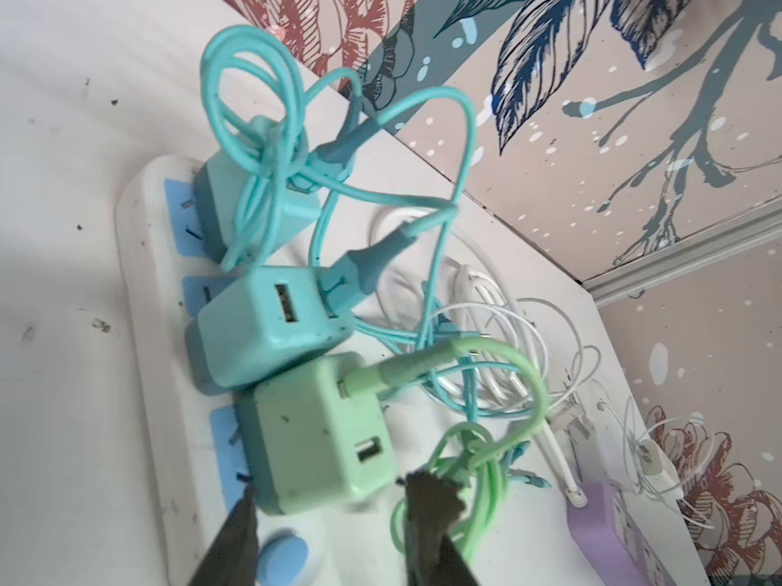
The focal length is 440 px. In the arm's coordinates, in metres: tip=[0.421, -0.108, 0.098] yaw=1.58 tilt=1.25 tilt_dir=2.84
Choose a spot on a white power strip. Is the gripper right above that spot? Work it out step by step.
White power strip: at (154, 398)
Spot straight below the gripper: (143, 558)
Gap right in the image ≈ -0.013 m (measured parallel to the ground, though from here the point appears right of the landing spot)
Gap up in the image ≈ 0.044 m
Image right, in the arm's axes = (cos(yaw), sin(yaw)) = (cos(1.58), sin(1.58)) = (-0.009, 1.000)
Image up, in the arm's axes = (-sin(yaw), cos(yaw)) = (-1.000, -0.009)
Move = gap right × image right + gap up × image up = -0.013 × (-0.009, 1.000) + 0.044 × (-1.000, -0.009) = (-0.044, -0.013) m
New position = tip + move = (0.421, -0.108) + (-0.044, -0.013) = (0.377, -0.121) m
Distance to move = √((-0.044)² + (-0.013)²) = 0.046 m
Lined up (within 0.02 m)? 0.046 ≥ 0.02, so no
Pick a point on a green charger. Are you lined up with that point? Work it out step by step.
Green charger: at (308, 444)
Spot straight below the gripper: (143, 558)
Gap right in the image ≈ 0.018 m
Gap up in the image ≈ 0.024 m
Image right, in the arm's axes = (cos(yaw), sin(yaw)) = (cos(1.58), sin(1.58)) = (-0.009, 1.000)
Image up, in the arm's axes = (-sin(yaw), cos(yaw)) = (-1.000, -0.009)
Move = gap right × image right + gap up × image up = 0.018 × (-0.009, 1.000) + 0.024 × (-1.000, -0.009) = (-0.024, 0.018) m
New position = tip + move = (0.421, -0.108) + (-0.024, 0.018) = (0.397, -0.090) m
Distance to move = √((-0.024)² + 0.018²) = 0.030 m
Lined up (within 0.02 m)? 0.030 ≥ 0.02, so no
